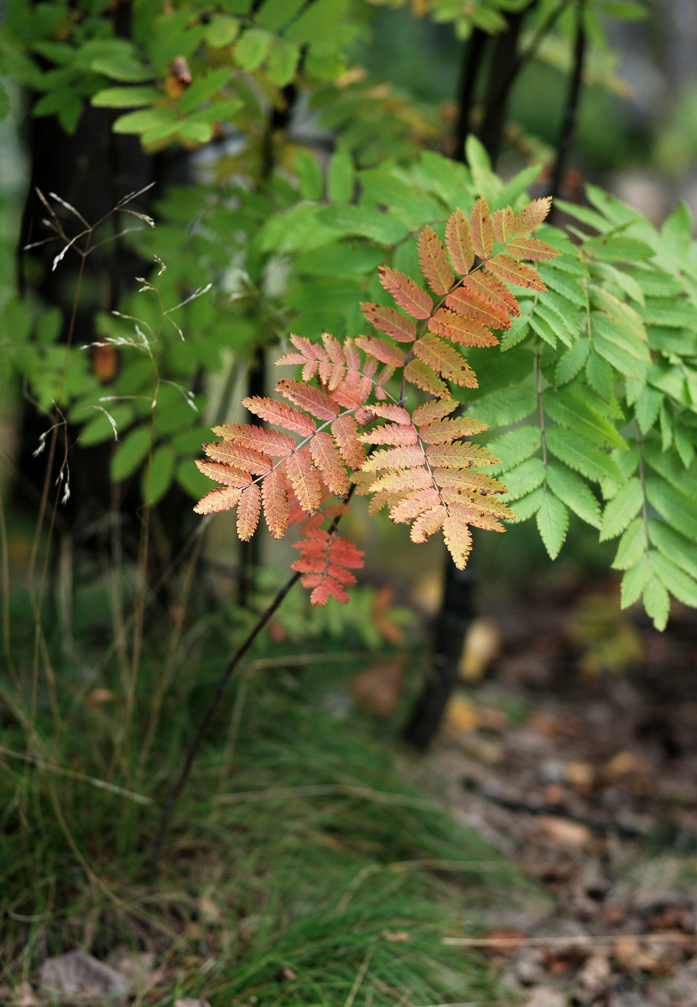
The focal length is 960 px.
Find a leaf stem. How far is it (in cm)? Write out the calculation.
Position in the image: (214, 707)
Edges: (150, 873), (352, 484)
Size in the image = √((352 − 150)² + (873 − 484)²) = 438 px
True size ≈ 23.1 cm
Depth = focal length × true size / size in the image = 960 × 23.1 / 438 = 50.6 cm
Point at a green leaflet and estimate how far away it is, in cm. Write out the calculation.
Position in the image: (364, 223)
Edges: (318, 215), (408, 233)
Size in the image = √((408 − 318)² + (233 − 215)²) = 92 px
True size ≈ 4.5 cm
Depth = focal length × true size / size in the image = 960 × 4.5 / 92 = 47.0 cm
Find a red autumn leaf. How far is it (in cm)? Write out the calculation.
Position in the image: (434, 262)
Edges: (426, 224), (444, 293)
Size in the image = √((444 − 426)² + (293 − 224)²) = 71 px
True size ≈ 3.0 cm
Depth = focal length × true size / size in the image = 960 × 3.0 / 71 = 40.6 cm
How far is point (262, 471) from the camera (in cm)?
38.3
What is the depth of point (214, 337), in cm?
63.2
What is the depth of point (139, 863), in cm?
56.2
